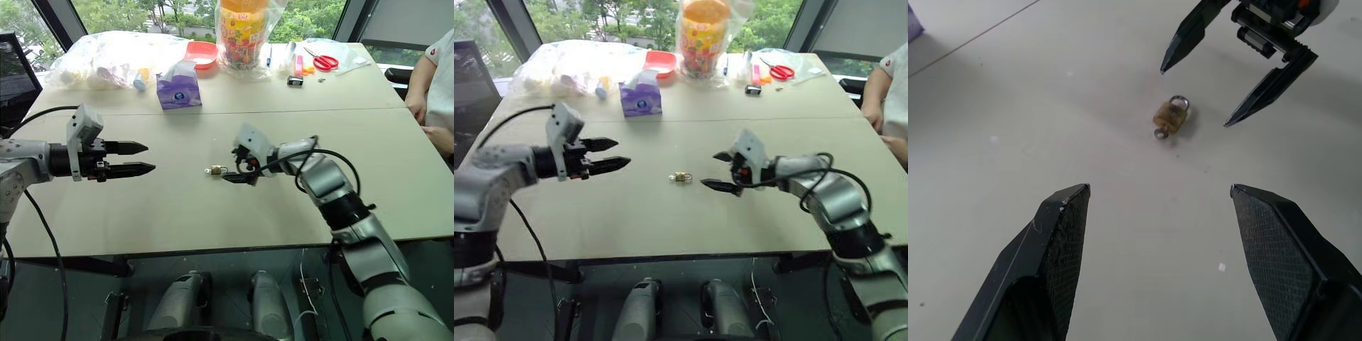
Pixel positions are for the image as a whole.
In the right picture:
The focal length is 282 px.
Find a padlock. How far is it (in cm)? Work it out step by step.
Position in the image: (1172, 116)
Opposite edges: (1158, 108), (1181, 124)
Apparent size = sqrt((1181 - 1158)^2 + (124 - 108)^2) = 28 px
Physical size: about 2.4 cm
Depth = focal length * physical size / apparent size = 282 * 2.4 / 28 = 24.2 cm
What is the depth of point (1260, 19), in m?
0.204
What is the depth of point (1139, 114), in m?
0.245
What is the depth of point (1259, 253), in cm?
8.1
